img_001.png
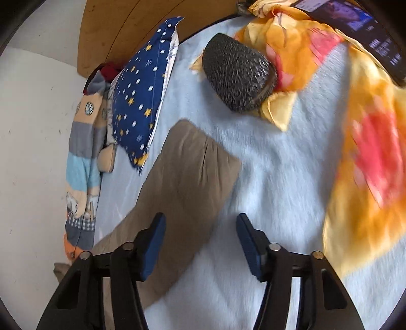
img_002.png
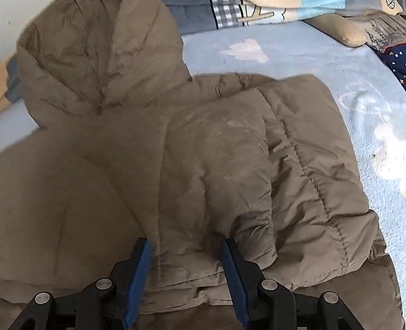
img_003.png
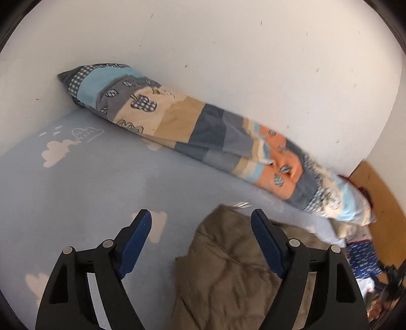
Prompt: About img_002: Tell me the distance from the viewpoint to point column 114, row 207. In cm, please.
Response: approximately 12.6 centimeters

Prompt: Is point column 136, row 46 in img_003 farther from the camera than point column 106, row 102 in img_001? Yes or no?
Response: yes

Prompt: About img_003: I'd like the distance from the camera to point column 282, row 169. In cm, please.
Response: approximately 54.5 centimeters

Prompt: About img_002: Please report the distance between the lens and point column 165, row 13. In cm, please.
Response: approximately 23.2 centimeters

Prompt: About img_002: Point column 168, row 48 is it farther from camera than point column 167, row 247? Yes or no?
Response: yes

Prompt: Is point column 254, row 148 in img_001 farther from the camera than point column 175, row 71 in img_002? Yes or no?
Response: no

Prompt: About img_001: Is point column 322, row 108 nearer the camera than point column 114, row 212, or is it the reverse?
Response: point column 322, row 108

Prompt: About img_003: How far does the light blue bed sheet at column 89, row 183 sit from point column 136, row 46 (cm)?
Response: approximately 94.1 centimeters

